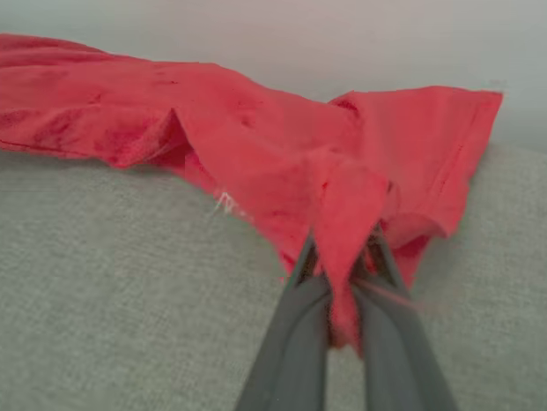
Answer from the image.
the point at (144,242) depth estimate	8 inches
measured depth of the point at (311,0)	15 inches
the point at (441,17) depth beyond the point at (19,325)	5 inches
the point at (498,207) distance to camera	8 inches
